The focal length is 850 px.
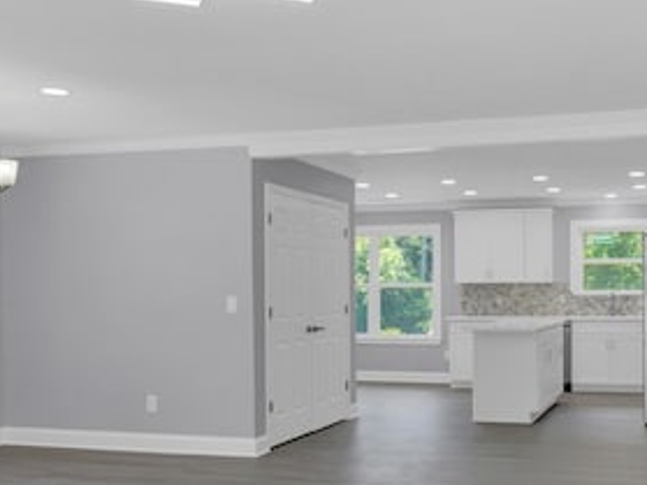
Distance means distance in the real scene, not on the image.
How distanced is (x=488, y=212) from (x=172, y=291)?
5.29 m

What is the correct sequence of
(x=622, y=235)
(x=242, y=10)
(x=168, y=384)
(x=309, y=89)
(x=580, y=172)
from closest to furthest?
(x=242, y=10)
(x=309, y=89)
(x=168, y=384)
(x=580, y=172)
(x=622, y=235)

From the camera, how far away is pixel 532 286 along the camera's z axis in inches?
433

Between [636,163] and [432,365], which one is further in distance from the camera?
[432,365]

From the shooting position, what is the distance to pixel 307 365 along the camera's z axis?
7.37m

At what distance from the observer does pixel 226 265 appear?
6584 millimetres

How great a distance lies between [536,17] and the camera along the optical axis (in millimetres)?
3654

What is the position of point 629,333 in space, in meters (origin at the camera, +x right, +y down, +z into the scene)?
(3.74, 1.10, 9.97)

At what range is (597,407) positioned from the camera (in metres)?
8.74

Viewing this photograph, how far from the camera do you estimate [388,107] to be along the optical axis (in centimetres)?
546

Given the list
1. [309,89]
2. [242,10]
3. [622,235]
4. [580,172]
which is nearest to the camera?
[242,10]

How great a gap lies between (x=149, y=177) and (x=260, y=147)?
3.19 ft

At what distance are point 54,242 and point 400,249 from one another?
18.4ft

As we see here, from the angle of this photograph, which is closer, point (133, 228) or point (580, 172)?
point (133, 228)

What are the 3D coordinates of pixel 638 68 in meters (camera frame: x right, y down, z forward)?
(1.66, -0.91, 4.38)

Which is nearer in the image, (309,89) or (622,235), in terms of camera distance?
(309,89)

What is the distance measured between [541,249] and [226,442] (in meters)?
5.59

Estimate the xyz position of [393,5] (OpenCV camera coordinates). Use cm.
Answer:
(30, -97, 357)

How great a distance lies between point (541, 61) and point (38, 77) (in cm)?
272

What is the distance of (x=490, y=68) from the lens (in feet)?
14.6

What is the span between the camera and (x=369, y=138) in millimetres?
6080

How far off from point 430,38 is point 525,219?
701 centimetres

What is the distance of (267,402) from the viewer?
665 centimetres
